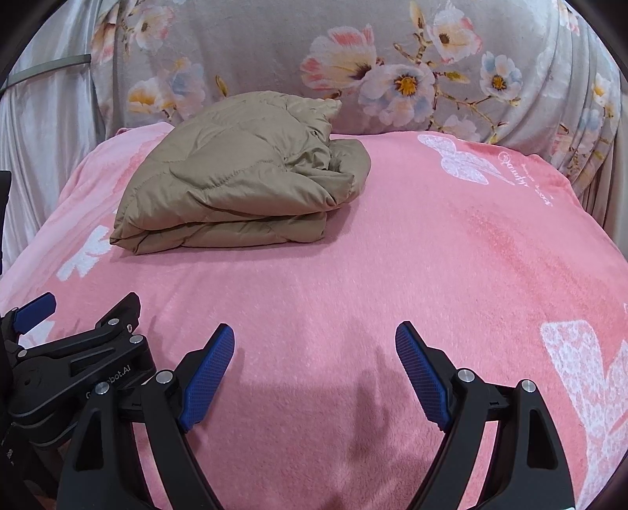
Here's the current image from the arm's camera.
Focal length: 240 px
> What's the depth of point (256, 227) in this frame?
around 208 mm
> Which is nearer to us in this shot, point (452, 335) or point (450, 292)?
point (452, 335)
> Relative to point (276, 436), how far back does point (310, 380) sit?
around 26 mm
> Range to point (429, 317)?
around 161 mm
